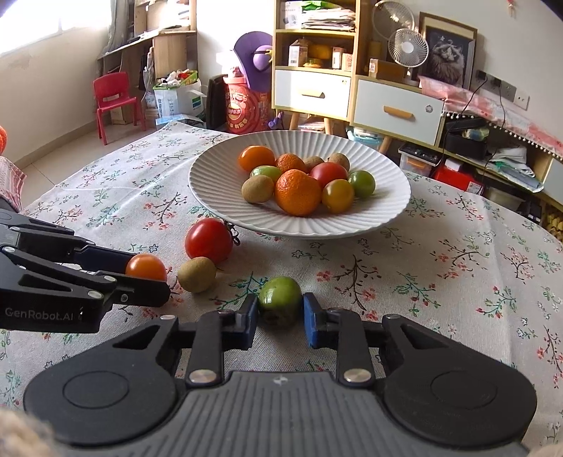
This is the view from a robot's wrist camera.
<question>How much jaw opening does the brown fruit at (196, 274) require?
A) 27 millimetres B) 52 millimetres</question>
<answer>A</answer>
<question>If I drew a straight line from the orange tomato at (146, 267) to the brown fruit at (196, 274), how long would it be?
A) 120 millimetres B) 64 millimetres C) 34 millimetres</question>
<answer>C</answer>
